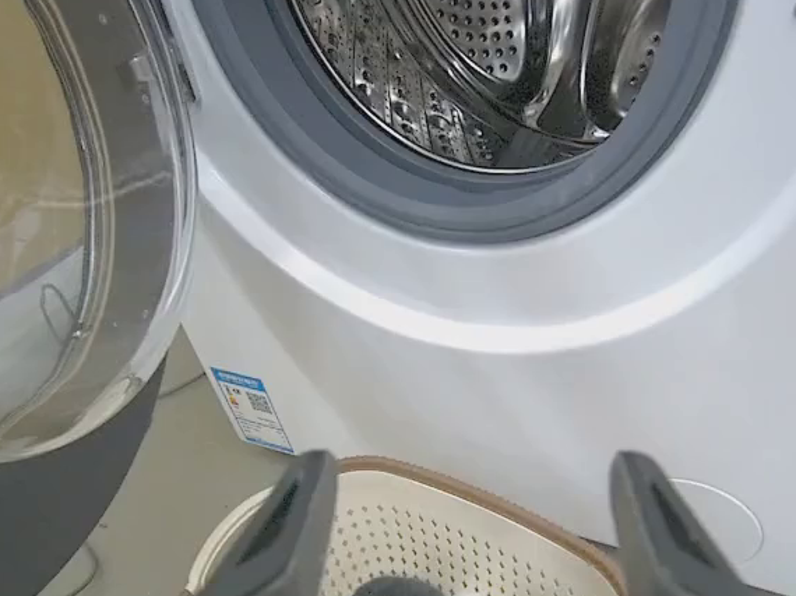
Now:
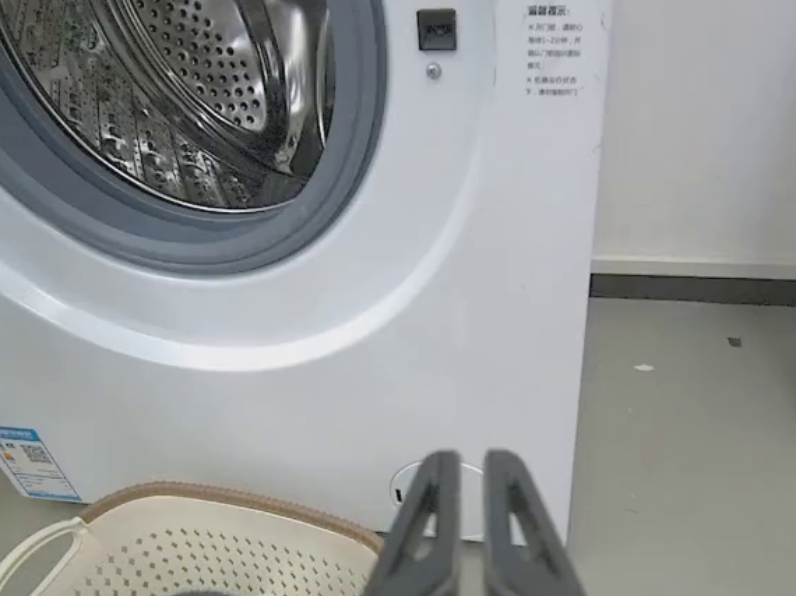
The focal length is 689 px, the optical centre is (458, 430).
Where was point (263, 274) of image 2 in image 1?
[529, 246]
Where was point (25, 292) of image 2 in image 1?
[274, 243]
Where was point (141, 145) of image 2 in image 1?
[391, 92]
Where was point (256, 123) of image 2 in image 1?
[509, 72]
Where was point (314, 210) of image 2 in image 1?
[607, 174]
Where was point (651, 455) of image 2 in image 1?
out of view
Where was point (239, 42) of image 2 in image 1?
out of view
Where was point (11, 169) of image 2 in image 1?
[278, 112]
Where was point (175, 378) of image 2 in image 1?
[409, 350]
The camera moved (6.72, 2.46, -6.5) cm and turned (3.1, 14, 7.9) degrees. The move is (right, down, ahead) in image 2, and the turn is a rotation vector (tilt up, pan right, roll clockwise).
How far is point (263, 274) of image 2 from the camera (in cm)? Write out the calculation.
Same point in image 1: (529, 246)
Lens distortion: small
Without the rotation = (529, 246) rotated by (-3.1, -14, -7.9) degrees = (337, 288)
Shift in x = 337 − 263 = 74 px
Pixels from centre = 337 − 458 = -121 px
Depth = (focal length × move right − pixels from centre × move ahead) ÷ shift = (689 × 6.72 − (-121) × (-6.5)) ÷ 74 = (4630.08 − 786.5) ÷ 74 = 3843.58 ÷ 74 = 51.9 cm
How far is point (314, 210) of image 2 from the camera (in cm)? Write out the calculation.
Same point in image 1: (607, 174)
Lens distortion: small
Without the rotation = (607, 174) rotated by (-3.1, -14, -7.9) degrees = (403, 213)
Shift in x = 403 − 314 = 89 px
Pixels from centre = 403 − 458 = -55 px
Depth = (focal length × move right − pixels from centre × move ahead) ÷ shift = (689 × 6.72 − (-55) × (-6.5)) ÷ 89 = (4630.08 − 357.5) ÷ 89 = 4272.58 ÷ 89 = 48.0 cm
